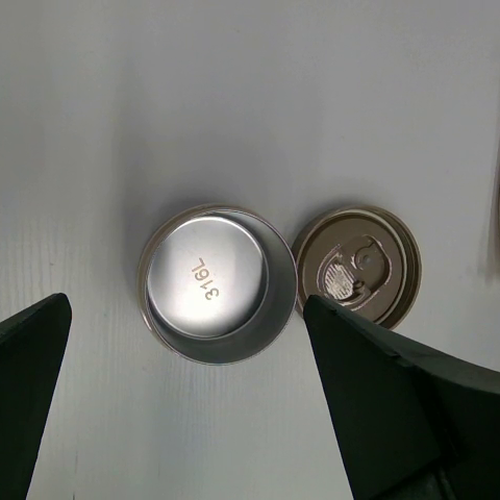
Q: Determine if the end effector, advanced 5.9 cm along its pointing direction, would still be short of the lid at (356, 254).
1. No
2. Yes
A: 2. Yes
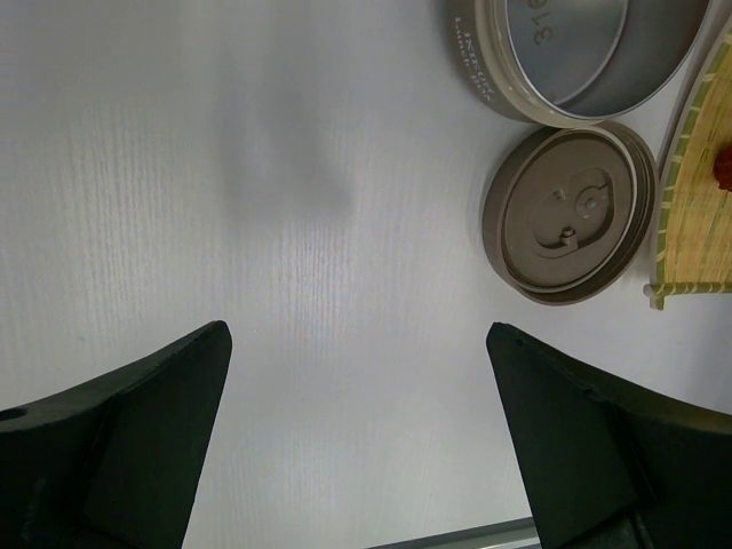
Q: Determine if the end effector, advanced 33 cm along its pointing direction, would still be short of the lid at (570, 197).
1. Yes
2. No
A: 2. No
